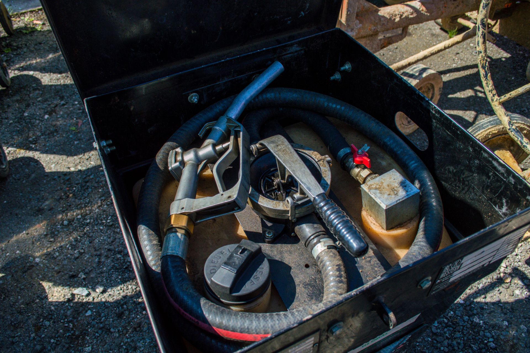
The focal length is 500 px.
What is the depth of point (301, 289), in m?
0.733
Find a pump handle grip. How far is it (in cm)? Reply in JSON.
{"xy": [341, 225], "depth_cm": 66.4}
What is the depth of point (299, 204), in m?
0.742
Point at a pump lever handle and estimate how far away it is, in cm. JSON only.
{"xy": [315, 194], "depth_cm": 70.0}
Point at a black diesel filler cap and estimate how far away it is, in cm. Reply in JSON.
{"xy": [237, 273], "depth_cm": 68.1}
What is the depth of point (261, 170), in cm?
83.8
